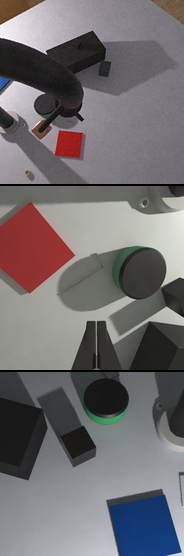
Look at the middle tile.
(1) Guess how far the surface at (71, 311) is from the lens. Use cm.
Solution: 25.1 centimetres
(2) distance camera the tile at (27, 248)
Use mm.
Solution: 202 millimetres
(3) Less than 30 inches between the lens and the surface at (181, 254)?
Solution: yes
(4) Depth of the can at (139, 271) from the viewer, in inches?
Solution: 8.7 inches
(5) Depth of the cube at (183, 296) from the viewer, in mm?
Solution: 245 millimetres
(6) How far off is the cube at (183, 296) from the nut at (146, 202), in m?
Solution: 0.166 metres
